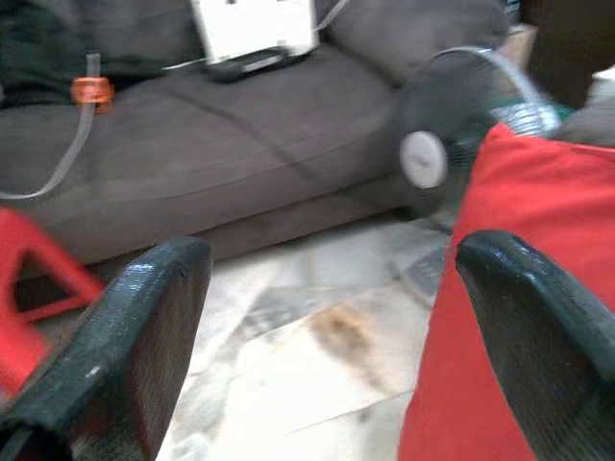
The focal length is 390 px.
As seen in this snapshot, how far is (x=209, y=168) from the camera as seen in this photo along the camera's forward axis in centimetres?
78.0

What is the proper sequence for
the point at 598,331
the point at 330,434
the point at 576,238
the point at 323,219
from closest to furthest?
the point at 598,331, the point at 576,238, the point at 330,434, the point at 323,219

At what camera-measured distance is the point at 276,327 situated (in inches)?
34.56

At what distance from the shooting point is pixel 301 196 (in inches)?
33.65

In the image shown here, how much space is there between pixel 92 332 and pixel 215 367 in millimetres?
831

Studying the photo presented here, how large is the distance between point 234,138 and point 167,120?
15.0 centimetres

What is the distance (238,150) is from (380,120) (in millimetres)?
298

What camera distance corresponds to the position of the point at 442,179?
631 mm

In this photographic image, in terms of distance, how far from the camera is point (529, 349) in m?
0.072

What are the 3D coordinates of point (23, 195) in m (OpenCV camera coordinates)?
(-0.524, -0.066, 0.703)

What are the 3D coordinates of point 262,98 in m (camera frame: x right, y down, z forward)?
(-0.100, -0.277, 0.809)

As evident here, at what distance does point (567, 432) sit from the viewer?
0.064m

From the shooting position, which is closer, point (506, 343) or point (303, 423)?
point (506, 343)

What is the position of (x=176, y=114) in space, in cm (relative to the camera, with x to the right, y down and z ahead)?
(-28.0, -24.3, 80.6)

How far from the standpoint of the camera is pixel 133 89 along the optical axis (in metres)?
0.905

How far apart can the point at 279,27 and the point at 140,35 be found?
35.0cm

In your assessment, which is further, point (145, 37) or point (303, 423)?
point (145, 37)

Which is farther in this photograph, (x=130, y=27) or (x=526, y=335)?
(x=130, y=27)

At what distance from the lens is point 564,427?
0.065 meters

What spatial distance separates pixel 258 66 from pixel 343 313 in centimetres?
58.0

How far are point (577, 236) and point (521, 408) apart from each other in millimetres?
229

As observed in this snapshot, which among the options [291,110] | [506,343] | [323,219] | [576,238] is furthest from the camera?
[323,219]

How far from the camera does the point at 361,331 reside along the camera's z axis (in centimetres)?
85.0
